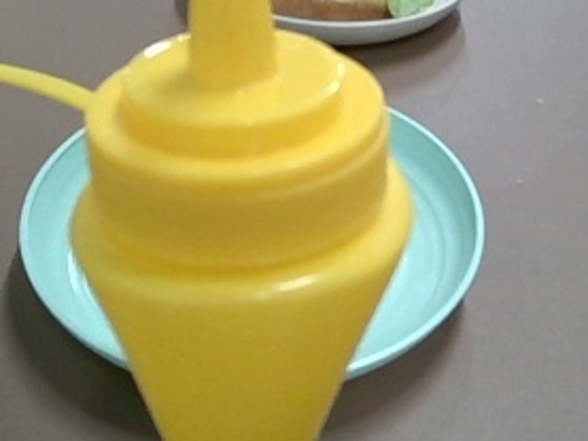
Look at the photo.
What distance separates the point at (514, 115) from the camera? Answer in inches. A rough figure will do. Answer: about 18 in
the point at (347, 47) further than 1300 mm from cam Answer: no
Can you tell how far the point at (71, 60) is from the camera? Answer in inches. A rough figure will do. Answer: about 19 in
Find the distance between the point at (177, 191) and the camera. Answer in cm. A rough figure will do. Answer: about 9 cm
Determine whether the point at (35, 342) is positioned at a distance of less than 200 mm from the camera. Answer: no
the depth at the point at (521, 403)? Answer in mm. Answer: about 317 mm
